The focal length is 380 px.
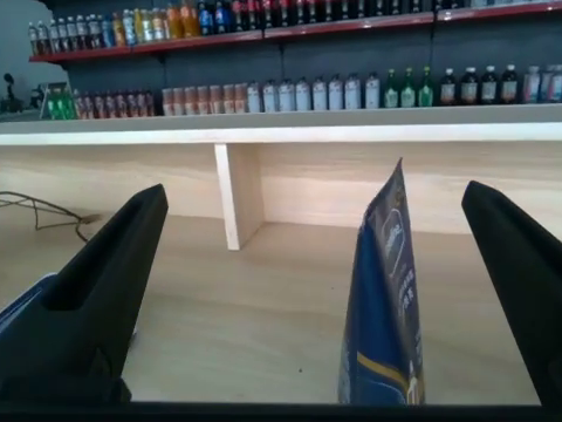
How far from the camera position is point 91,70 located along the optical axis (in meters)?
2.41

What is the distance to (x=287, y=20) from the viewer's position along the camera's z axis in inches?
72.52

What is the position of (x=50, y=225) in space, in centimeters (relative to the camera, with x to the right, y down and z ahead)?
(-39.7, 2.6, 67.0)

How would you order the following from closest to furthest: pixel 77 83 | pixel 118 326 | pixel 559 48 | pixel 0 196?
pixel 118 326, pixel 0 196, pixel 559 48, pixel 77 83

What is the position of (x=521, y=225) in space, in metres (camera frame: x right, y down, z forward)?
(0.063, 0.004, 0.097)

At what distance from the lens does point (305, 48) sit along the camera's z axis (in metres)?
2.04

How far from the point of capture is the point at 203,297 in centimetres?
41.6

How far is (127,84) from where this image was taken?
7.844 ft

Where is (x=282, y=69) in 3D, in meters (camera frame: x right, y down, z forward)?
(0.015, -0.780, 2.115)

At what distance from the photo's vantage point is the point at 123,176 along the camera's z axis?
66.5 cm

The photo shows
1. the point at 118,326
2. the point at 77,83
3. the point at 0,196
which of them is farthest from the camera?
the point at 77,83

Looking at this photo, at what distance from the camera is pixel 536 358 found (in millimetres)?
84

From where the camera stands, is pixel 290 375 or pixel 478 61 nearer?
pixel 290 375

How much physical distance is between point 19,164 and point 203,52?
1.65 meters

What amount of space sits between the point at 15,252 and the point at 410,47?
6.110ft

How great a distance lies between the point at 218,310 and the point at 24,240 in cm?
41.7

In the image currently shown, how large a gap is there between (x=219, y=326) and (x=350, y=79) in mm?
1754

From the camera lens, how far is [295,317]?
14.42 inches

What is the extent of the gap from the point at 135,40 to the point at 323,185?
1969 millimetres

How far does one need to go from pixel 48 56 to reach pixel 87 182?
1.92 metres

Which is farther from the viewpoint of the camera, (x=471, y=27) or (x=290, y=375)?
(x=471, y=27)

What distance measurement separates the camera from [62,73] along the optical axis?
102.57 inches

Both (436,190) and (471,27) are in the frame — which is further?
(471,27)
